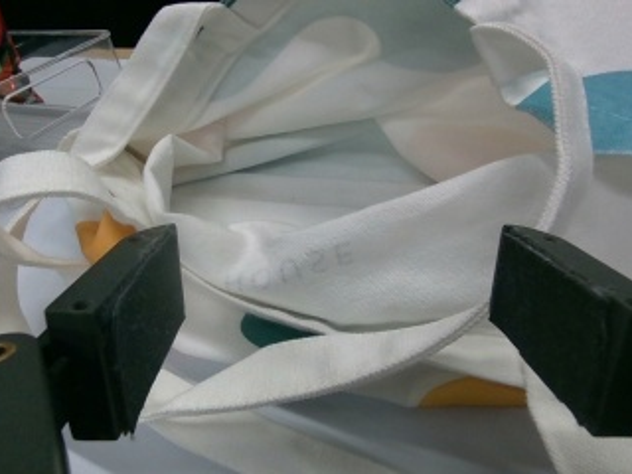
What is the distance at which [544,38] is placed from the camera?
181 millimetres

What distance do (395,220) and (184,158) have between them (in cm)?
16.2

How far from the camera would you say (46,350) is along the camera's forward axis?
67mm

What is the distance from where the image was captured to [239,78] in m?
0.269

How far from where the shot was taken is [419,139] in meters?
0.262

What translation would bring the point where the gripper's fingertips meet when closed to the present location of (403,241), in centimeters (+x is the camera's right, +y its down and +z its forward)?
(2.5, -0.5, 4.8)

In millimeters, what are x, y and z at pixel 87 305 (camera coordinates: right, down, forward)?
(-37, 11, 68)

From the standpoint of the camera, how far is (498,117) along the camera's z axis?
0.762 ft

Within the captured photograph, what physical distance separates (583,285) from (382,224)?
0.090 m

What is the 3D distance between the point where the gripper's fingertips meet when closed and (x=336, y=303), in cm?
5.5

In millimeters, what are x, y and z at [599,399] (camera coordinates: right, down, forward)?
(48, 27, 72)

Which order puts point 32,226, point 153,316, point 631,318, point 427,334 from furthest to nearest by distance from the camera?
point 32,226 > point 427,334 > point 153,316 > point 631,318

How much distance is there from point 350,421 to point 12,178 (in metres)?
0.159

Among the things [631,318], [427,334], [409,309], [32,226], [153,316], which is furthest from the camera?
[32,226]

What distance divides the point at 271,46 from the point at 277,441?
8.53 inches

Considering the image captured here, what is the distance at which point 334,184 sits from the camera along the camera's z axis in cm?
27.9

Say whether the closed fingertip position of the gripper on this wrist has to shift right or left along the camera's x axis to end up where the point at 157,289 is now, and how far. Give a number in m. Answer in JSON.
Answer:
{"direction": "left", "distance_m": 0.041}

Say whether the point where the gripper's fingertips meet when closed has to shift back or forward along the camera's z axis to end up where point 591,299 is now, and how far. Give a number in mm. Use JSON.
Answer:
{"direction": "back", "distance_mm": 40}

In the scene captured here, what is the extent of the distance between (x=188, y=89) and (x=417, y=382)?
0.210 metres

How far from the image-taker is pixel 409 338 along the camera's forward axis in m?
0.128

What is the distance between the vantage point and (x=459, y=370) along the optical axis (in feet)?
0.475

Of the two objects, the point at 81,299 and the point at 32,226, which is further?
the point at 32,226

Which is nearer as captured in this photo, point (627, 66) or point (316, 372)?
point (316, 372)

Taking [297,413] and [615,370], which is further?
[297,413]

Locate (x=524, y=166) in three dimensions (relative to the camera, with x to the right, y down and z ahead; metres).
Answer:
(0.075, -0.025, 0.155)

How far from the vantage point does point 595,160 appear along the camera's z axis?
15.3 centimetres

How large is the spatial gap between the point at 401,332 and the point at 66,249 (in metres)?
0.228
